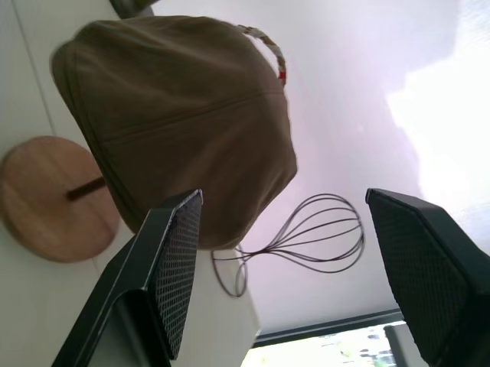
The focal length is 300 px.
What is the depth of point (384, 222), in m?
0.091
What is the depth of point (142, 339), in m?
0.063
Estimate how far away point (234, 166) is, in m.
0.206
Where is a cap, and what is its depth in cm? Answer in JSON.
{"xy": [181, 114], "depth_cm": 19.0}
